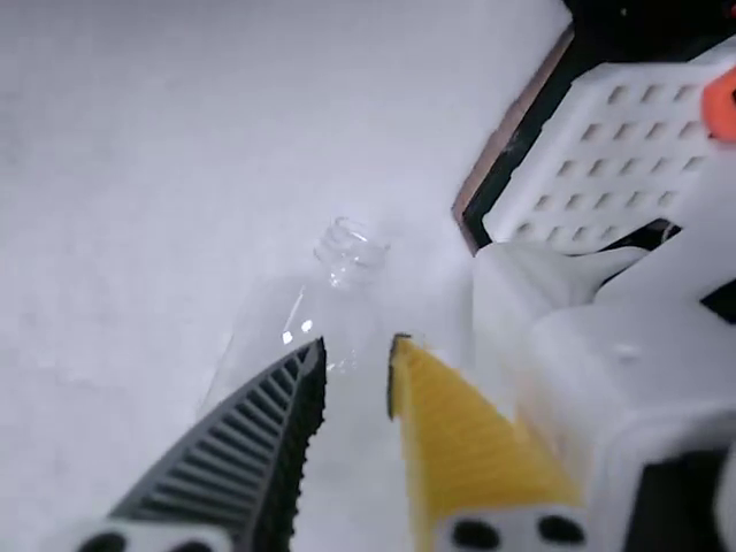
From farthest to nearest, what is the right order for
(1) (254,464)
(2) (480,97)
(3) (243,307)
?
(3) (243,307) → (2) (480,97) → (1) (254,464)

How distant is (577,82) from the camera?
0.144 meters

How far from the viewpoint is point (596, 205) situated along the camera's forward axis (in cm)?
15.6

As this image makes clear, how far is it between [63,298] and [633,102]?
0.186 meters

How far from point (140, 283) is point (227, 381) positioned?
1.81 inches

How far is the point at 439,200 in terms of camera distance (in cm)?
16.4

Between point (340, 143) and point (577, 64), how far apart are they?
0.229 ft

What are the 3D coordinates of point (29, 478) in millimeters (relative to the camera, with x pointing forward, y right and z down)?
(205, -135, 80)

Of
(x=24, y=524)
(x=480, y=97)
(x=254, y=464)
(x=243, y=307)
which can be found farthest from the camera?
(x=24, y=524)

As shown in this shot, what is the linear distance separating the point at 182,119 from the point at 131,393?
10.2 centimetres

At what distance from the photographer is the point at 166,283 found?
0.174m

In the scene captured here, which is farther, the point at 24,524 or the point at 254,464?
the point at 24,524

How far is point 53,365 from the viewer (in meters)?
0.185

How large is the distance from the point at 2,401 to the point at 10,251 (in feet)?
0.202

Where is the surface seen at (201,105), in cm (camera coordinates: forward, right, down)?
(15.2, -4.9, -5.0)

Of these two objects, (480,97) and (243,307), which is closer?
(480,97)

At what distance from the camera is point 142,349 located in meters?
0.184

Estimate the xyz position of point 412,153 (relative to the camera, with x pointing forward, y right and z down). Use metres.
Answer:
(0.158, 0.013, -0.038)

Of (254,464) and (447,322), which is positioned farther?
(447,322)

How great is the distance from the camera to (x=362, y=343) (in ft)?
0.605

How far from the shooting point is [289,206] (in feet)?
0.540

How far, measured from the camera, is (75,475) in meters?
0.205

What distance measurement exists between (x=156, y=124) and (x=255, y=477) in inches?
4.41
